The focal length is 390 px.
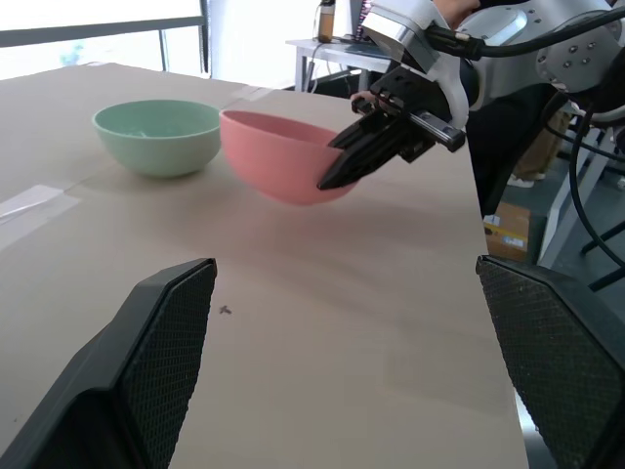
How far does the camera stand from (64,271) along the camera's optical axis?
0.295 meters

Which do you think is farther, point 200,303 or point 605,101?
point 605,101

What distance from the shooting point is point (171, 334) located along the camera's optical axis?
0.073 meters

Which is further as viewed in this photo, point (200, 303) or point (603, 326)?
point (200, 303)

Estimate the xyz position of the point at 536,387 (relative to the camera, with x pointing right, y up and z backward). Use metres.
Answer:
(0.046, -0.031, -0.078)

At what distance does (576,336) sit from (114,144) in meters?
0.420

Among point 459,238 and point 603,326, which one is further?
point 459,238

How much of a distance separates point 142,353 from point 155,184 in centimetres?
38.9

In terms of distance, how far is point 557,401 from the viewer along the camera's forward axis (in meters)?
0.071

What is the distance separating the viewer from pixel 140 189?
16.01 inches

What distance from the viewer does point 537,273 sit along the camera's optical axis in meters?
0.080

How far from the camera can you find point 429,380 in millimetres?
241

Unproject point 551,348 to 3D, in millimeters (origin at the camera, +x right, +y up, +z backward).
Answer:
(46, -21, -73)

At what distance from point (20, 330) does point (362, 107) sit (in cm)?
30.8

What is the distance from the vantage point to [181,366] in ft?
0.253

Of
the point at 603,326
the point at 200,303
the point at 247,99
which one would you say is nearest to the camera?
the point at 603,326

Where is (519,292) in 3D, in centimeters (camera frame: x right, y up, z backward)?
(4.5, -1.2, -8.3)

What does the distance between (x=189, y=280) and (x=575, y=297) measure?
77 millimetres

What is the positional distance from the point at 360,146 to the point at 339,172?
2.7 centimetres

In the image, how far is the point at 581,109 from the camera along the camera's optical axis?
0.337m

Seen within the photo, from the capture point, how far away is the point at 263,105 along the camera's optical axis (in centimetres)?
70.3

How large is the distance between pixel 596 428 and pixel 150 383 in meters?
0.074

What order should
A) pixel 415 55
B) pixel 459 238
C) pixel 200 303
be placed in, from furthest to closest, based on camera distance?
pixel 459 238
pixel 415 55
pixel 200 303
